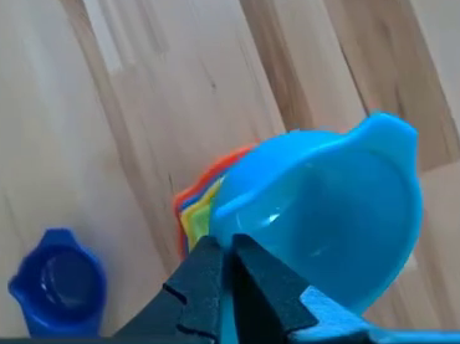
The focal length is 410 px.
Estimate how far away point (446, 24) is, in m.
0.222
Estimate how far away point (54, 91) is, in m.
0.251
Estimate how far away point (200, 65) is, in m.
0.239
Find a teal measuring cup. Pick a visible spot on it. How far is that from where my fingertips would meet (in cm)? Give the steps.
Where the fingertips would meet: pixel (227, 253), depth ≈ 10.9 cm
Teal measuring cup: pixel (320, 194), depth ≈ 12.5 cm
Ahead = object depth − fingertip depth = 12.5 − 10.9 = 1.6 cm
Right of the fingertips ≈ 3.0 cm
Down from the fingertips ≈ -1.5 cm
Distance = √(ahead² + right² + down²) = √(1.6² + 3.0² + (-1.5)²) = 3.7 cm
